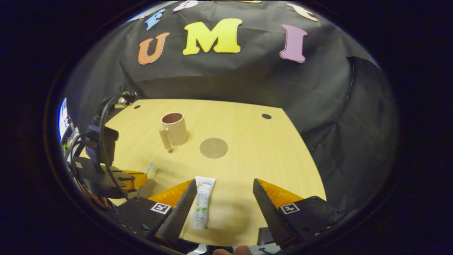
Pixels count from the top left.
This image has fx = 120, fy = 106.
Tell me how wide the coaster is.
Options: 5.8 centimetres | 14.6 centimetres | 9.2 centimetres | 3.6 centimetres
9.2 centimetres
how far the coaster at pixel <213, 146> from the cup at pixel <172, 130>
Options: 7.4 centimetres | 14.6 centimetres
14.6 centimetres
